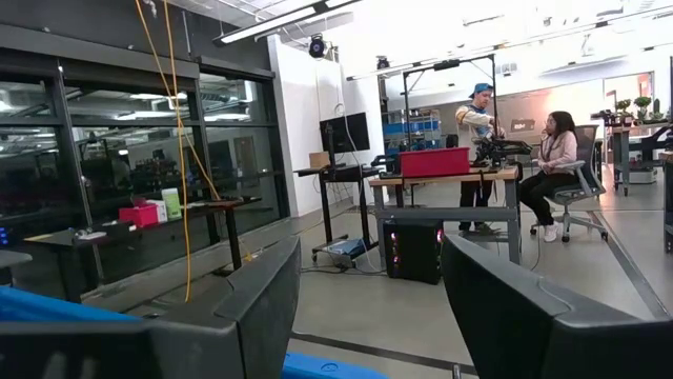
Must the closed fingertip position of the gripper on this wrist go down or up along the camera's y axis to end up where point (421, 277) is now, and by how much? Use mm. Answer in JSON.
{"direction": "down", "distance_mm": 672}

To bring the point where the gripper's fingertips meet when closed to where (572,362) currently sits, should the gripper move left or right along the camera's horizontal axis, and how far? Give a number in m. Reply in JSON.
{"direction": "right", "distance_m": 0.026}

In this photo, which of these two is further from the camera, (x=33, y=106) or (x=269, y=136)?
(x=269, y=136)

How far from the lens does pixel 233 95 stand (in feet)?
14.85

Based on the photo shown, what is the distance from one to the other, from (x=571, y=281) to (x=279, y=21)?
314.9 centimetres

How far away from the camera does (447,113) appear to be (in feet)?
16.18

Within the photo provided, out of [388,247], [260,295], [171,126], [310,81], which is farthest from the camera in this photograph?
[310,81]

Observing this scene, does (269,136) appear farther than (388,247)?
Yes

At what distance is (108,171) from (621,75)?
20.230 feet

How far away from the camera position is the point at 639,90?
437.5 centimetres

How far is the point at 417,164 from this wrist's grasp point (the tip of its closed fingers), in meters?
2.39

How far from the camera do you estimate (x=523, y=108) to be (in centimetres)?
479.1

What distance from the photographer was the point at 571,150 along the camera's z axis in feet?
10.28

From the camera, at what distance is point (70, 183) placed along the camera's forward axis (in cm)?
308.5

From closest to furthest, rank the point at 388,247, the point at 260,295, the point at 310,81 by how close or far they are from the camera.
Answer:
1. the point at 260,295
2. the point at 388,247
3. the point at 310,81

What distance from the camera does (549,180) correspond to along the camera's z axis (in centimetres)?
325.8

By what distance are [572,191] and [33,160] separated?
482.4 cm

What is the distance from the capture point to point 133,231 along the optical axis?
232.6 cm

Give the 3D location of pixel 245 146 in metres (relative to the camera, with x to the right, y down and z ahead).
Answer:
(-1.324, -0.587, 4.613)

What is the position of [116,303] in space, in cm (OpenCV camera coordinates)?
(-191.2, 95.0, 284.7)

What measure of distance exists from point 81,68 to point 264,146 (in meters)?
2.22

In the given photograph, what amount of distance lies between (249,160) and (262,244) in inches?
50.99

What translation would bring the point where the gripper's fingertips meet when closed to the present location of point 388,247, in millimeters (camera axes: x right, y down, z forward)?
(358, 454, 2717)

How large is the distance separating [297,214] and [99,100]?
2727 millimetres

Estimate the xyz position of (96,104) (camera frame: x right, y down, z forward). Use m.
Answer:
(-2.400, -0.829, 3.284)

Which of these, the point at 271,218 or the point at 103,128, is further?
the point at 271,218

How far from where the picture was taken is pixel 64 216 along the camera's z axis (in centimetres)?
304.4
